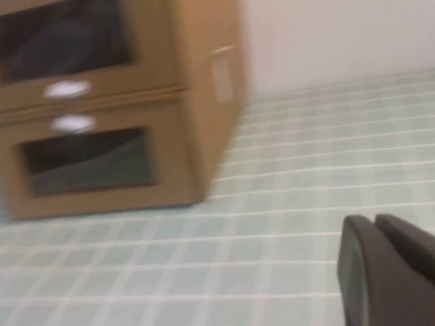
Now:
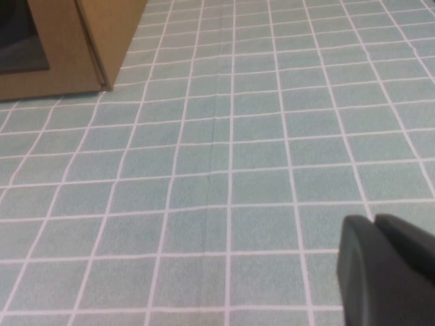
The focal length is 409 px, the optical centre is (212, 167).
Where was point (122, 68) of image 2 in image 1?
[213, 180]
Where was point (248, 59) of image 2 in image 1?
[334, 174]
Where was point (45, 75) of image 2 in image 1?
[148, 190]
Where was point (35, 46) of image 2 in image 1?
[142, 166]
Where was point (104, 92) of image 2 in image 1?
[197, 204]
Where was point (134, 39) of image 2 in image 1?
[224, 151]
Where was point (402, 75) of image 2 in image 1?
out of view
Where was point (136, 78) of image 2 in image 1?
[226, 191]
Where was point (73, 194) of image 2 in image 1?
[169, 310]
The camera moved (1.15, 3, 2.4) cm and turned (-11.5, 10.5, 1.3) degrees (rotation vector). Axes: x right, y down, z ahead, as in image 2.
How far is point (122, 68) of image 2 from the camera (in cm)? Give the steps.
Same point in image 1: (213, 180)
Lens distortion: small
With the camera's turn undone = (213, 180) rotated by (11.5, -10.5, -1.3) degrees = (136, 97)
Parallax in y = 97 - 68 = 29 px
Pixels from centre = 97 - 167 = -70 px
Depth = (focal length × move down - pixels from centre × move ahead) / parallax = (409 × 3 - (-70) × 2.4) / 29 = (1227 - (-168)) / 29 = 1395 / 29 = 48.1 cm
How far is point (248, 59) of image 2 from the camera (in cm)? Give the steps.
Same point in image 1: (334, 174)
Lens distortion: small
With the camera's turn undone = (334, 174) rotated by (11.5, -10.5, -1.3) degrees = (256, 90)
Parallax in y = 90 - 59 = 31 px
Pixels from centre = 90 - 167 = -77 px
Depth = (focal length × move down - pixels from centre × move ahead) / parallax = (409 × 3 - (-77) × 2.4) / 31 = (1227 - (-184.8)) / 31 = 1411.8 / 31 = 45.5 cm
